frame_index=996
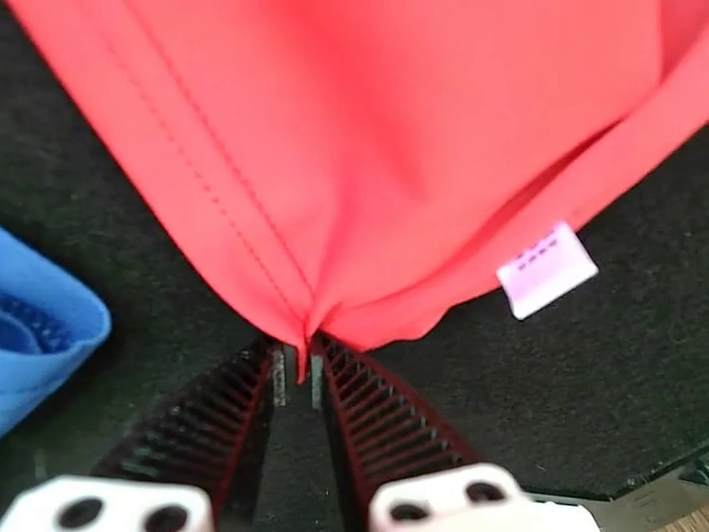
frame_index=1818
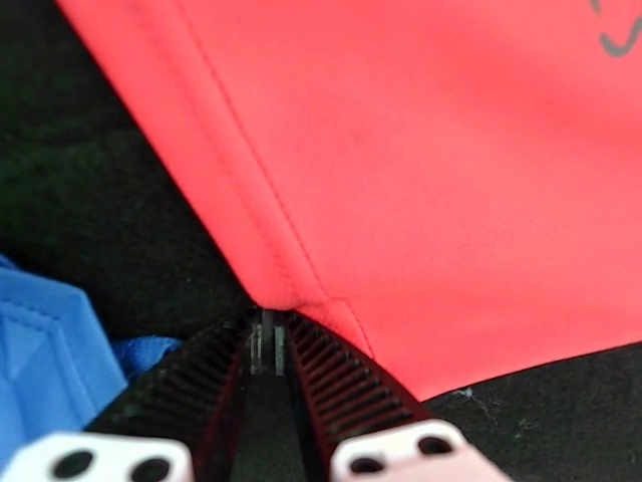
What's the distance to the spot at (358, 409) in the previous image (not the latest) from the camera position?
about 3.8 inches
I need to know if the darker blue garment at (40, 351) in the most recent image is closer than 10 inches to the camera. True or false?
true
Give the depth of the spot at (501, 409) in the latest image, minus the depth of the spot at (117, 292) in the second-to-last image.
2.1 inches
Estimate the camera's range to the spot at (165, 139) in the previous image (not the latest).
about 3.9 inches
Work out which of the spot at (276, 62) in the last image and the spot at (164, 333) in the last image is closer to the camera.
the spot at (276, 62) in the last image
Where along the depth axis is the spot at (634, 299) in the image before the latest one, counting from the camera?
about 5.3 inches
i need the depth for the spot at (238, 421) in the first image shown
about 3.7 inches
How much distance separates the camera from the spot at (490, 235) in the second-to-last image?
about 4.6 inches
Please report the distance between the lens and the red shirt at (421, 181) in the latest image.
about 4.3 inches
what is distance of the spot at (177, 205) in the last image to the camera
about 4.3 inches
